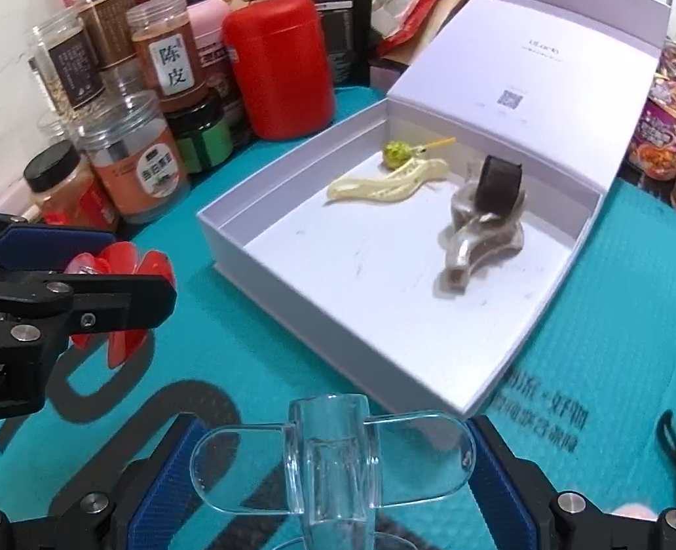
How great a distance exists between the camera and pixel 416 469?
0.096m

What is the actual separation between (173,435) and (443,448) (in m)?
0.071

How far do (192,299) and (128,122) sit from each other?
0.166m

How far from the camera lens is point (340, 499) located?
0.088 m

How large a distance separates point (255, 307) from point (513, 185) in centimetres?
19.8

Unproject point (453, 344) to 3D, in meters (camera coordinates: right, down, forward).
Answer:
(0.075, 0.044, 0.253)

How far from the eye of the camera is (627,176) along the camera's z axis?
380 millimetres

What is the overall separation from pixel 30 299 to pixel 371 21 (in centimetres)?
48.6

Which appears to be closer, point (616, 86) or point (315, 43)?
point (616, 86)

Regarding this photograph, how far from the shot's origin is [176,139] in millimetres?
372

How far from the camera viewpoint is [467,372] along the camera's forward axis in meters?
0.239

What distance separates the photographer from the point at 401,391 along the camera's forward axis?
0.200m

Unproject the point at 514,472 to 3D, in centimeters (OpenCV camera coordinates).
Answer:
(4.1, 4.4, 7.8)

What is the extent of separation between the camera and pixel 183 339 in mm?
274

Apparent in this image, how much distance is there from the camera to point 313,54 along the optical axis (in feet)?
1.217

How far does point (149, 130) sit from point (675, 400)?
47.5 cm

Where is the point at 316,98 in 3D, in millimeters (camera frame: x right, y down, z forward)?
(-22, -191, 405)

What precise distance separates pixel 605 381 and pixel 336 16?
0.453m

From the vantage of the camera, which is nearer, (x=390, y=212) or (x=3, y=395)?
(x=3, y=395)

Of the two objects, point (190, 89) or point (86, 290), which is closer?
point (86, 290)

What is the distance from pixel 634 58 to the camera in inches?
10.87

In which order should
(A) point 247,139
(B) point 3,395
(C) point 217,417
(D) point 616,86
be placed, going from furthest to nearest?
(A) point 247,139
(D) point 616,86
(C) point 217,417
(B) point 3,395

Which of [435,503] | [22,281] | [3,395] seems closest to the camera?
[3,395]
